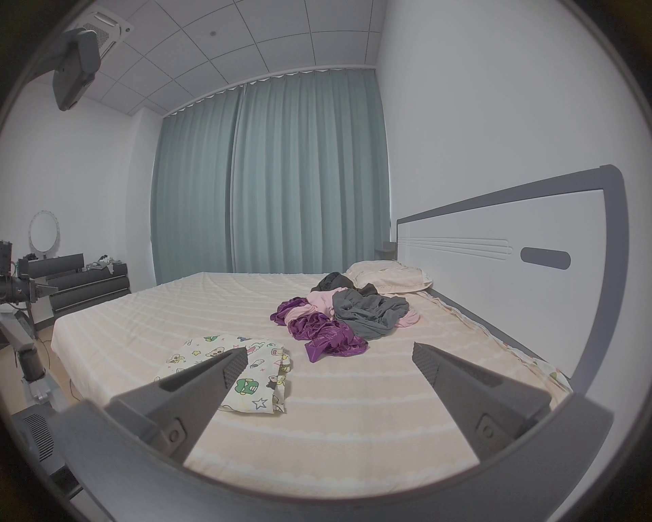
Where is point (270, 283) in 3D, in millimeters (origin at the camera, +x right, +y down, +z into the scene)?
(-394, 160, 1218)

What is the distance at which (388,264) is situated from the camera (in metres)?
1.31

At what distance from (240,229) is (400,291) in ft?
5.68

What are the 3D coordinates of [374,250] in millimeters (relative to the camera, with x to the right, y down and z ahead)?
(528, -113, 1871)

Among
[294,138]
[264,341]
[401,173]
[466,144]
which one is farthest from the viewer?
[294,138]

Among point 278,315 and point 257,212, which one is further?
point 257,212

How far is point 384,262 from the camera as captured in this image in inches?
53.74

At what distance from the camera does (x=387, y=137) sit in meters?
1.58

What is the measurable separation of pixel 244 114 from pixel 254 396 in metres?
2.65

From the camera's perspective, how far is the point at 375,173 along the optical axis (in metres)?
1.73

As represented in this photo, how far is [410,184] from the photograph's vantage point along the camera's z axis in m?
1.15

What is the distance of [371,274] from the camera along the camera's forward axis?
95.8 centimetres

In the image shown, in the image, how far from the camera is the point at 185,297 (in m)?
0.87

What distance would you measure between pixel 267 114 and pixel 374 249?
2.04 m

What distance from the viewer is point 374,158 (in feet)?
5.55

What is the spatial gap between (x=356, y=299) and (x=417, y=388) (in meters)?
0.40

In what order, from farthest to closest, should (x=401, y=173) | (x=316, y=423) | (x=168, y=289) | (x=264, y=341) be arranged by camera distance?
(x=401, y=173)
(x=168, y=289)
(x=264, y=341)
(x=316, y=423)

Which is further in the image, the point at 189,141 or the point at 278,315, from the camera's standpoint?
the point at 189,141

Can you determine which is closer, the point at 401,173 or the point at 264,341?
the point at 264,341

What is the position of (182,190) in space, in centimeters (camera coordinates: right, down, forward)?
(-188.7, -93.7, 182.1)

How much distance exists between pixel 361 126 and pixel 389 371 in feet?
7.15

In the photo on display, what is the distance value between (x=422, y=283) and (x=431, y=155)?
0.72m

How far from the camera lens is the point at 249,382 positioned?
0.29 meters
